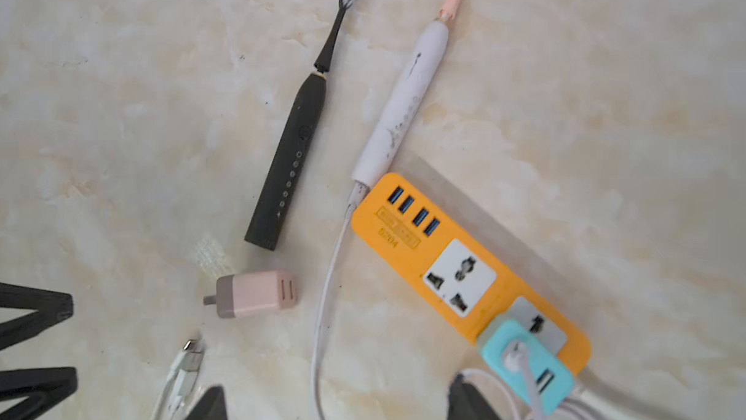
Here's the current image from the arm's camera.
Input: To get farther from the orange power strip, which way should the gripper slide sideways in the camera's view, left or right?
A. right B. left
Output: B
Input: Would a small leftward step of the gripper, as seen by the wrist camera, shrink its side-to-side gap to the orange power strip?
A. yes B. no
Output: B
